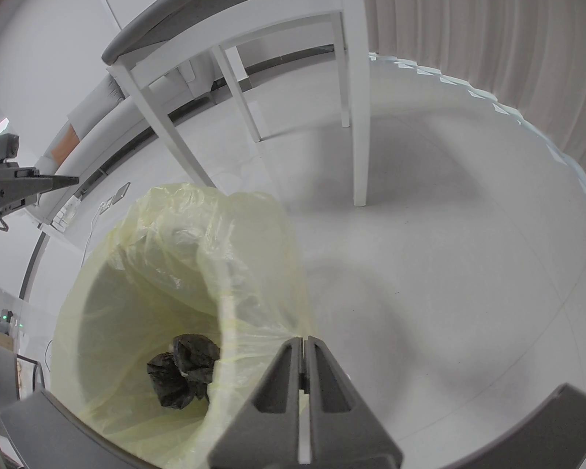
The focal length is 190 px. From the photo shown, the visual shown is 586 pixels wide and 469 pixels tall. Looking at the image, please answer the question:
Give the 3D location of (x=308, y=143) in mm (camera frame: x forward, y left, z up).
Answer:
(591, -48, 299)

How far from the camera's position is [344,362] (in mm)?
257

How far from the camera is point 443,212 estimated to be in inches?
13.45

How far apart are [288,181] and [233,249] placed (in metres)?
0.427

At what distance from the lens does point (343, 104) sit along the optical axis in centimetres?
52.9

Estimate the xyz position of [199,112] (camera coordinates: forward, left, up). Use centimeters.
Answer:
(126.2, 73.9, 95.2)

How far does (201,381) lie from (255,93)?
1.497 metres

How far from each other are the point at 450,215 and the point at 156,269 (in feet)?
1.656

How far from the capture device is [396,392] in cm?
20.8

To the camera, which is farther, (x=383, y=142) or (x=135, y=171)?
(x=135, y=171)

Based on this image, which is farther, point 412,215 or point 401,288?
point 412,215

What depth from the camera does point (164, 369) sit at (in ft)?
0.486

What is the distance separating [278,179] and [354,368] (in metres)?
0.476

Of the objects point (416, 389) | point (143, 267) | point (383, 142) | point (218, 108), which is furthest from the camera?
point (218, 108)

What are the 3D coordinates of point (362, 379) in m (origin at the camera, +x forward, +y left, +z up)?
(0.234, -0.106, -0.222)

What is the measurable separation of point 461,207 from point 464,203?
0.059 ft

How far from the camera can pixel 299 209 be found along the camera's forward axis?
0.443 meters

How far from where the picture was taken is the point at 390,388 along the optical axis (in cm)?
21.5

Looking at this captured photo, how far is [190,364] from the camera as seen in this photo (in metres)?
0.165

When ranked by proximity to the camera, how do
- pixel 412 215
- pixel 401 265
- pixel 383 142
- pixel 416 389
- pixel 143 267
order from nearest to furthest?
pixel 143 267 → pixel 416 389 → pixel 401 265 → pixel 412 215 → pixel 383 142

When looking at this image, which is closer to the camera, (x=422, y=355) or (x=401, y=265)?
(x=422, y=355)

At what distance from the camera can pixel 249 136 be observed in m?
0.732

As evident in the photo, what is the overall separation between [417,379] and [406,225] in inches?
11.14
